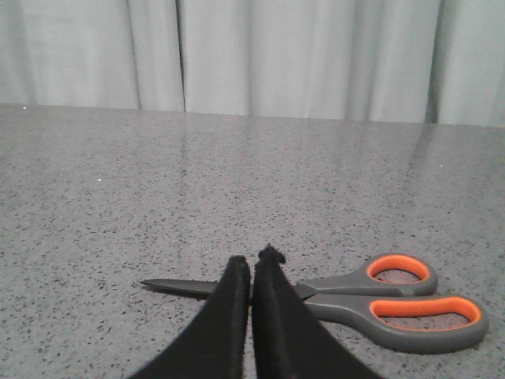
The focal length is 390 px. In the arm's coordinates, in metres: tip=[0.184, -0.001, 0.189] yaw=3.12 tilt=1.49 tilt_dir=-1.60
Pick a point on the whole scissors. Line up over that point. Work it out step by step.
Whole scissors: at (371, 296)
Going straight down, the gripper lands: below the image
Error right in the image ≈ 0.076 m
Error up in the image ≈ 0.088 m
Image right, in the arm's axes = (cos(yaw), sin(yaw)) = (cos(3.12), sin(3.12)) = (-1.000, 0.022)
Image up, in the arm's axes = (-sin(yaw), cos(yaw)) = (-0.022, -1.000)
Move = error right × image right + error up × image up = 0.076 × (-1.000, 0.022) + 0.088 × (-0.022, -1.000) = (-0.078, -0.086) m
Goal = tip + move = (0.184, -0.001) + (-0.078, -0.086) = (0.106, -0.087) m
Length of the move = √((-0.078)² + (-0.086)²) = 0.116 m
Lined up to begin with (within 0.02 m)? 0.116 ≥ 0.02, so no
